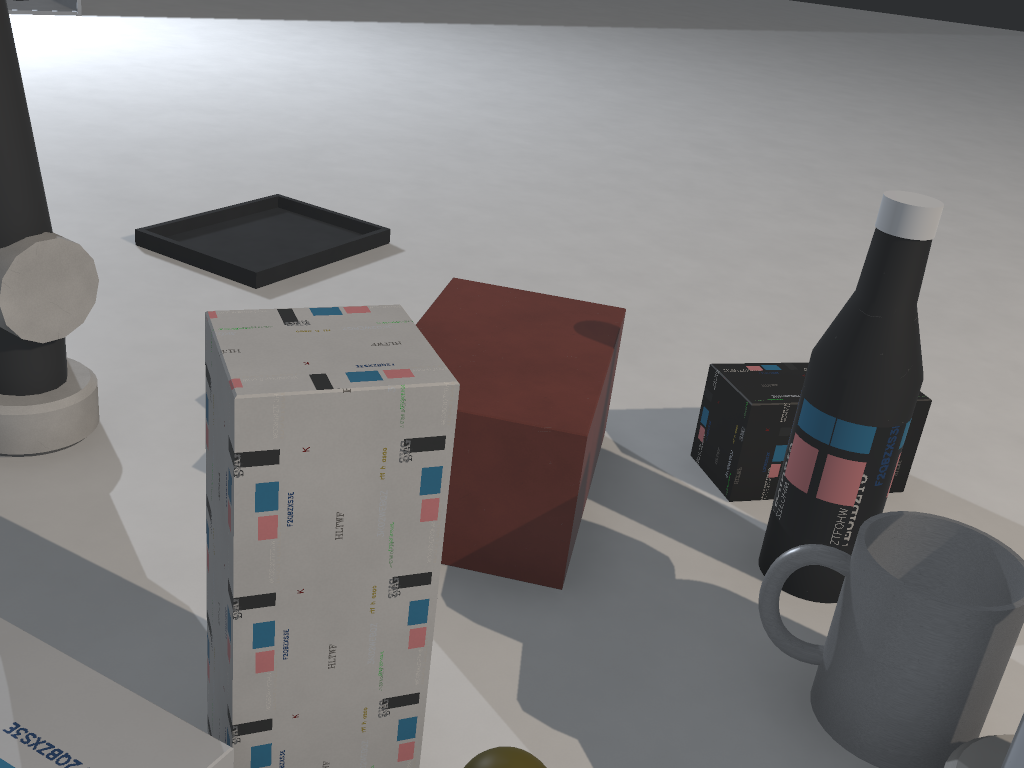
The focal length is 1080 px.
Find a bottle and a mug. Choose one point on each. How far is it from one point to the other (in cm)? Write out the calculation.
Bottle: at (855, 401), depth ~ 56.8 cm
Mug: at (904, 640), depth ~ 47.8 cm
Gap across the image ~ 10.5 cm
Depth gap = 56.8 - 47.8 = 9.0 cm
Distance = sqrt(gap across the image**2 + depth gap**2) = sqrt(10.5**2 + 9.0**2) = 13.8 cm
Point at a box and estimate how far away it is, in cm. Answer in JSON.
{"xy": [323, 532], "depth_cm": 36.8}
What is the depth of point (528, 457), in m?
0.572
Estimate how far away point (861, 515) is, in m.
0.597
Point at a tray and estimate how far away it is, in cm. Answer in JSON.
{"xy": [262, 239], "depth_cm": 106.7}
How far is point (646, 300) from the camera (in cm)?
104.5
